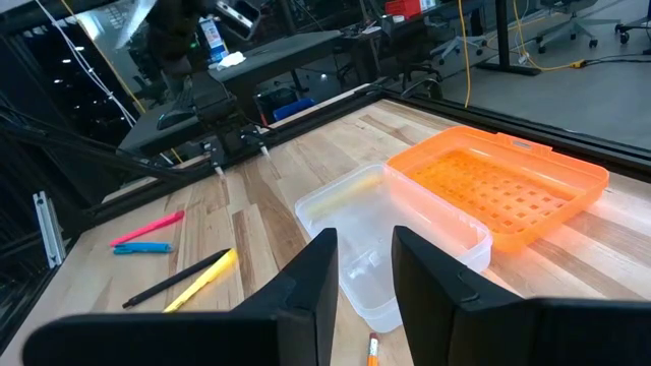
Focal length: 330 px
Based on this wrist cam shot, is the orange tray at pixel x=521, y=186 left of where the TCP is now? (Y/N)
N
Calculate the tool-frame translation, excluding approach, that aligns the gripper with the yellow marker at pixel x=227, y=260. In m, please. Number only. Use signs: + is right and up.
-0.144, -0.187
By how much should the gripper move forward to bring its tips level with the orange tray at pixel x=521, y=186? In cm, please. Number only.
24.5
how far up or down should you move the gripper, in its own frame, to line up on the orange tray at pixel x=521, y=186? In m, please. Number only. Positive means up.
-0.077
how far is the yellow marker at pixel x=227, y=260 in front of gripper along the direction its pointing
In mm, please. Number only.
263
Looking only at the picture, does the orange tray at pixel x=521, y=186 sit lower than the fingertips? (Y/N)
N
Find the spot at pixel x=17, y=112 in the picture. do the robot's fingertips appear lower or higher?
lower
